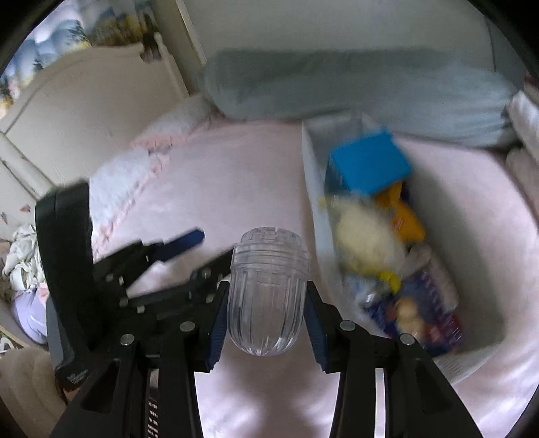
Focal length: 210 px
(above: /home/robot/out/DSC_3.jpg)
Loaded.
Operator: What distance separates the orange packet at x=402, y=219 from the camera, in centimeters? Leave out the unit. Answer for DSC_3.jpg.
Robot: 15.8
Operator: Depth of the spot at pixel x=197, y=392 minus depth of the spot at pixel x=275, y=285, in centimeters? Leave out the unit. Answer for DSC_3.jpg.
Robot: 5.9
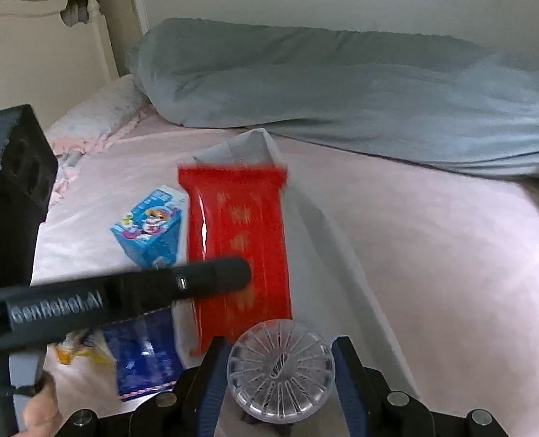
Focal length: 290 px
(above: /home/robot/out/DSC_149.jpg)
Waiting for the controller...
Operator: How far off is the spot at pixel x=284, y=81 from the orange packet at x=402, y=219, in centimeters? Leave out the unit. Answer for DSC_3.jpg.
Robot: 56.9
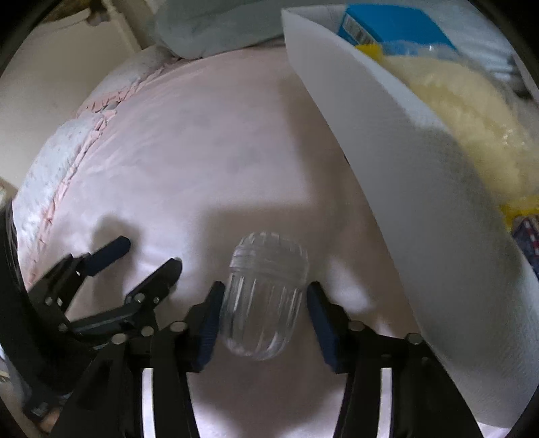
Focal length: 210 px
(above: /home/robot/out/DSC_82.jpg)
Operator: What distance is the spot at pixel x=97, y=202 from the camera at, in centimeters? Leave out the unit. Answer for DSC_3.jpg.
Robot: 44.4
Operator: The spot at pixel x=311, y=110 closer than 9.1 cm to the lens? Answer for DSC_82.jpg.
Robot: No
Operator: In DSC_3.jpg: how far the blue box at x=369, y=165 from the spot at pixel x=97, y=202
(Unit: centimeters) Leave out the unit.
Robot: 64.8
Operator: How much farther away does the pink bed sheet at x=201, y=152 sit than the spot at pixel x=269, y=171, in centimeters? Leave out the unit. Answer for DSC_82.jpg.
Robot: 3.1
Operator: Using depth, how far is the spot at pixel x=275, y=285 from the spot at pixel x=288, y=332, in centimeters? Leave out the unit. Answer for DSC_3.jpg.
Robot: 2.7
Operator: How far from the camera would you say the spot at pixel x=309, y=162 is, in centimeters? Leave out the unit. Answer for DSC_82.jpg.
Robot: 14.4
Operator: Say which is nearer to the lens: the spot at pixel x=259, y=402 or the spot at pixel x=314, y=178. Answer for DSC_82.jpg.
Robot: spot at pixel x=259, y=402
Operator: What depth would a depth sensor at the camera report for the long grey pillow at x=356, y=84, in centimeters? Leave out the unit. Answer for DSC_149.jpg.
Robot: 48.5
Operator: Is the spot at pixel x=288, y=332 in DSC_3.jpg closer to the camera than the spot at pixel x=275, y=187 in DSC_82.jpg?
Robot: Yes
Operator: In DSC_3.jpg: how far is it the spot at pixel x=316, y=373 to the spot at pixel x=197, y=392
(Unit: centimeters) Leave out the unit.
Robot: 12.6
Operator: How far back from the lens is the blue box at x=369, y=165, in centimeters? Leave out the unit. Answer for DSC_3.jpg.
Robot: 17.3
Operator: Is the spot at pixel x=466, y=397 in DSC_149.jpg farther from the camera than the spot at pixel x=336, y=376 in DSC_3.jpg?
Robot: Yes
